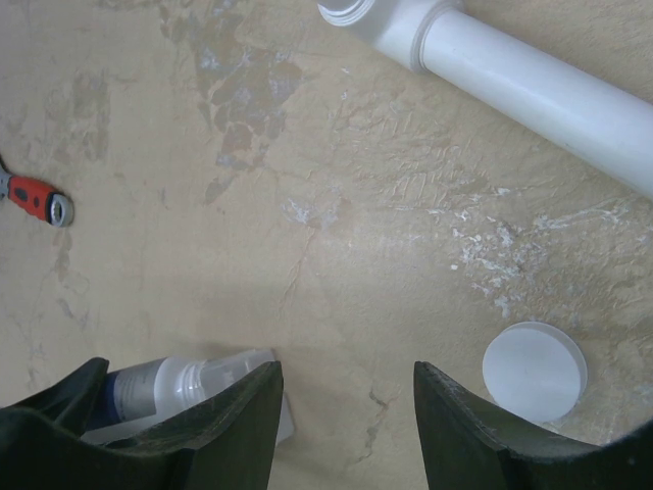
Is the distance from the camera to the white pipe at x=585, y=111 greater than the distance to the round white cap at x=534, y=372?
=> no
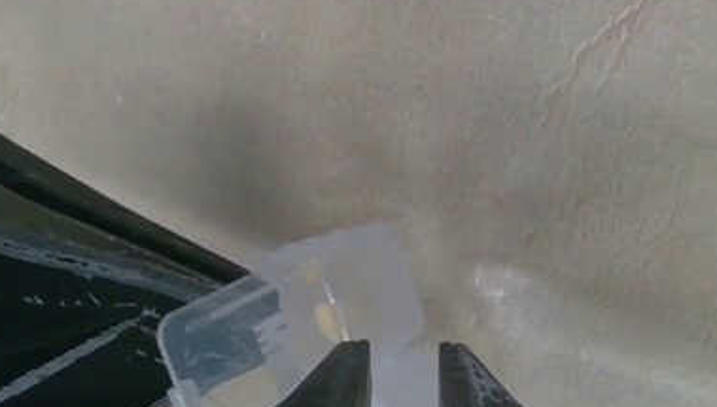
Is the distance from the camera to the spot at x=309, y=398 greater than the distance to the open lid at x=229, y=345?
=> no
